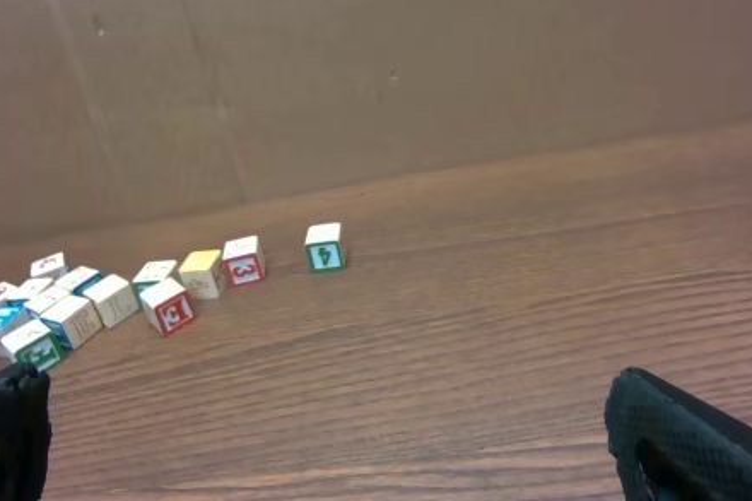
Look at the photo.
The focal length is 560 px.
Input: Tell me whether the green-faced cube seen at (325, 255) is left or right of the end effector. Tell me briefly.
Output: The green-faced cube seen at (325, 255)? left.
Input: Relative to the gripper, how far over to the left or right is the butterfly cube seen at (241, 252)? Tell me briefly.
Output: Maybe 90 mm to the left.
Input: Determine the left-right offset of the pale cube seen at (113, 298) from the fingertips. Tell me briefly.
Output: Estimate: 195 mm to the left.
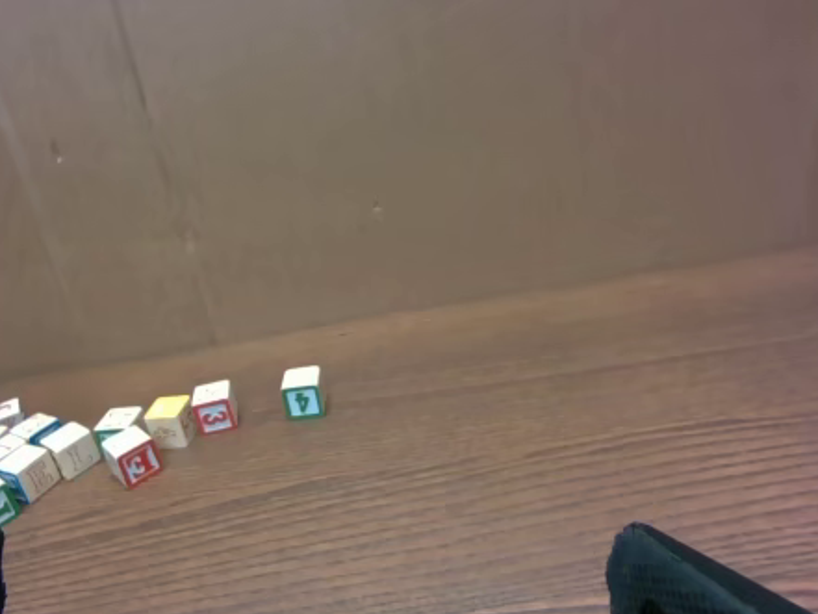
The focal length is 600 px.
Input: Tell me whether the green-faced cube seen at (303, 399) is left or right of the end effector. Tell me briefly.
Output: The green-faced cube seen at (303, 399)? left.
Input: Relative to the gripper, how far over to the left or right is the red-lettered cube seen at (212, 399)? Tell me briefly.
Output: Maybe 89 mm to the left.
